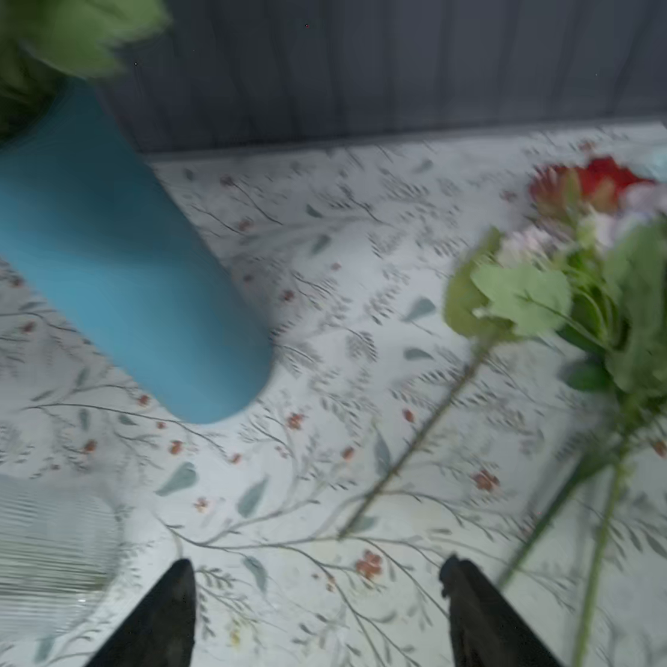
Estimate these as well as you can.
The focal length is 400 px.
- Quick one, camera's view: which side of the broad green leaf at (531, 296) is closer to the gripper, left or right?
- left
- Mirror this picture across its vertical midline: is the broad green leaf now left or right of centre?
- left
